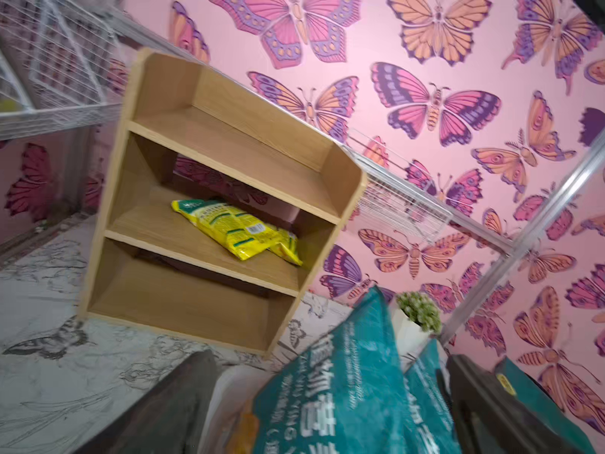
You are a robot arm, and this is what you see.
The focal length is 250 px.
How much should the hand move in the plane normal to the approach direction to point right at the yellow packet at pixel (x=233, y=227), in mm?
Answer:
169 mm to the left, 117 mm down
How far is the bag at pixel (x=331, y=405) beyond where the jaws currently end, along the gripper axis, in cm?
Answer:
6.7 cm
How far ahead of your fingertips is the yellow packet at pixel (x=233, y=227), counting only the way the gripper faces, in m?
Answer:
0.327 m
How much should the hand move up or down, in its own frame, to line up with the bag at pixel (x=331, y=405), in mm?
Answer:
142 mm down
